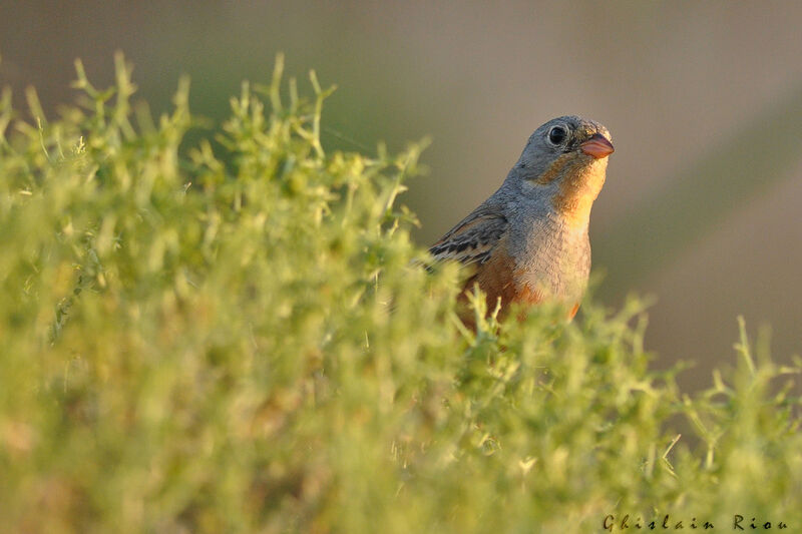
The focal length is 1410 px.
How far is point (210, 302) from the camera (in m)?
0.250
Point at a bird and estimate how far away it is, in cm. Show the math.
Position in the image: (535, 221)
Edges: (473, 326), (593, 121)
Apparent size = √((593 − 473)² + (326 − 121)²) = 238 px
Real size ≈ 8.0 cm
Depth = focal length × real size / apparent size = 1410 × 8.0 / 238 = 47.4 cm
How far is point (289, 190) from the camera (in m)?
0.266
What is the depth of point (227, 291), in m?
0.253
